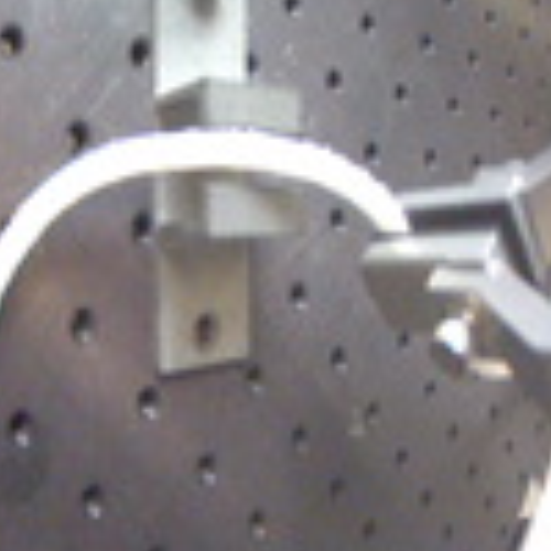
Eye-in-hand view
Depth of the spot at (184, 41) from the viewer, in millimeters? Approximately 154 millimeters.
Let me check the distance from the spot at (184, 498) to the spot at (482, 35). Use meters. roughly 0.205 meters
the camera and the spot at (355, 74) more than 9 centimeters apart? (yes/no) Yes
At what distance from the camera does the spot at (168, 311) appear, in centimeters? It's 15.4 centimeters away.
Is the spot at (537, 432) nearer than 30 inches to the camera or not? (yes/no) Yes
